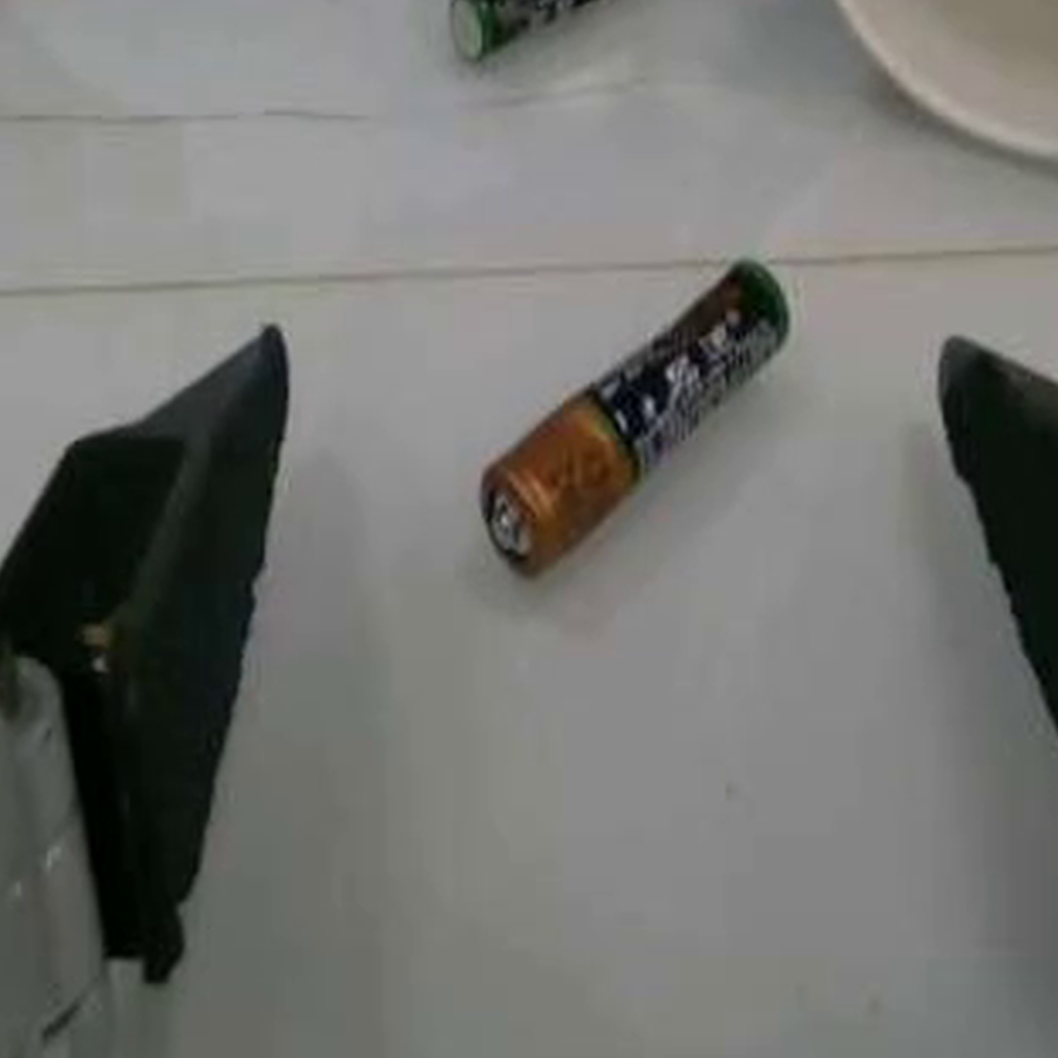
Taking its longest dimension, the battery measures about 0.046 m.
